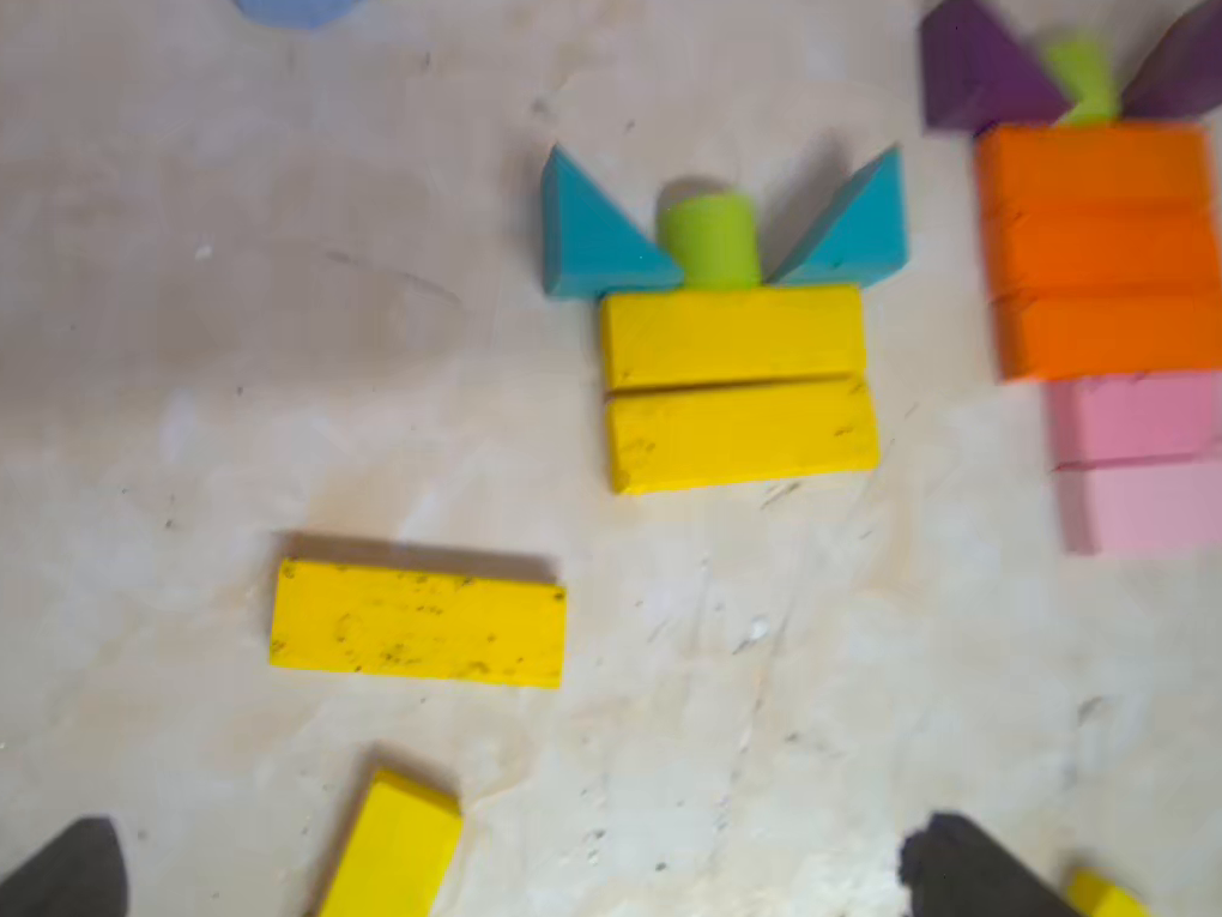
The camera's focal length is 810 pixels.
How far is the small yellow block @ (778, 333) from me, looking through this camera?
Close to 276 mm.
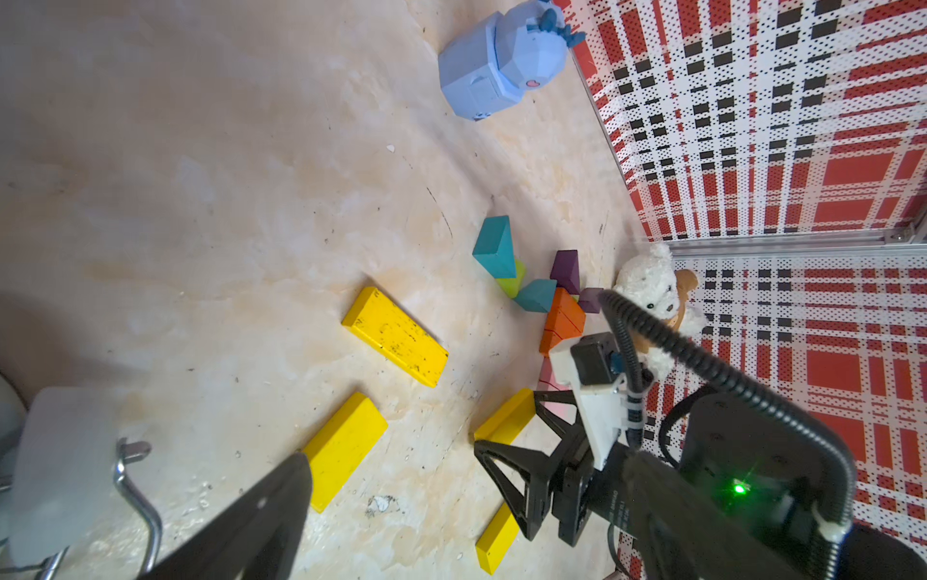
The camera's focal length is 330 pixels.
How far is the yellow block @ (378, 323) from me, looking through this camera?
Close to 222 mm.
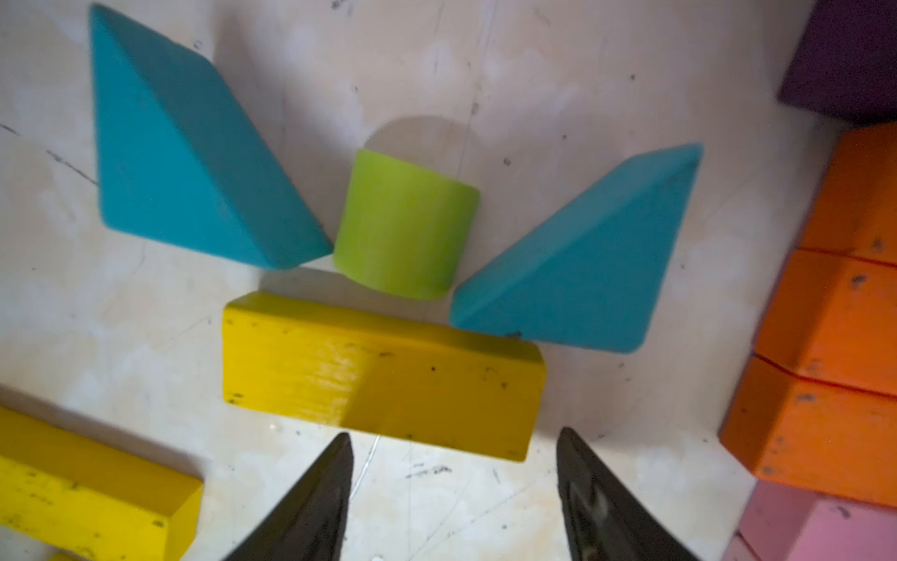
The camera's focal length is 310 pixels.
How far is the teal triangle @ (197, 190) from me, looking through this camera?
Close to 65 mm.
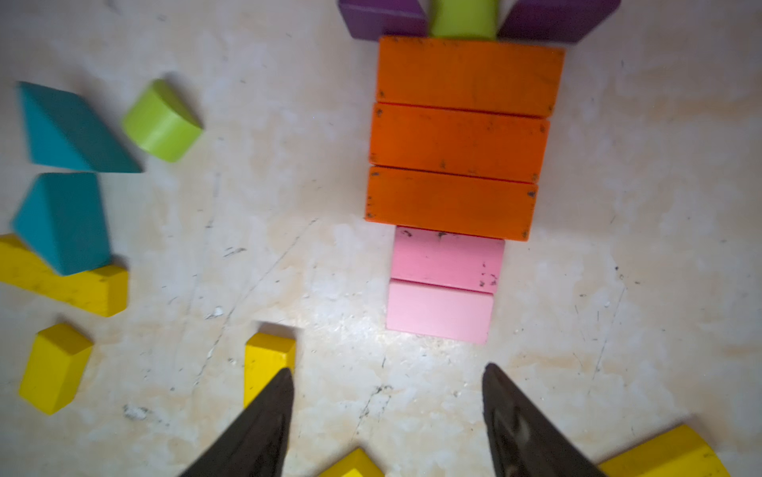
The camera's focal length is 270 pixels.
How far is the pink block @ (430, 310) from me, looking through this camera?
Close to 157 mm.
